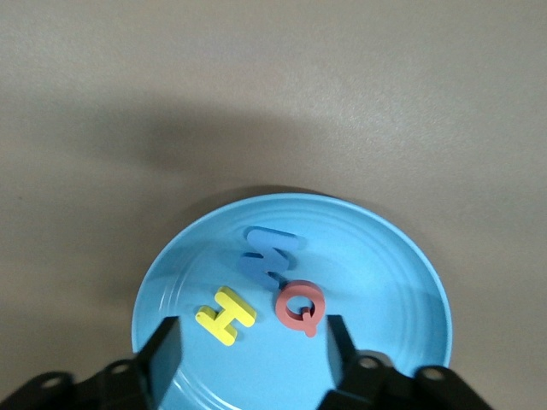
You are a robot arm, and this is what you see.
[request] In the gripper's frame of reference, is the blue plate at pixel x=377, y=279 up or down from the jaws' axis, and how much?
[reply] 0.007 metres up
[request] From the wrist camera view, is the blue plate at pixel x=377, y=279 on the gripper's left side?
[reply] Nope
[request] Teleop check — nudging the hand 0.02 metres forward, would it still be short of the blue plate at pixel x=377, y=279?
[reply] Yep
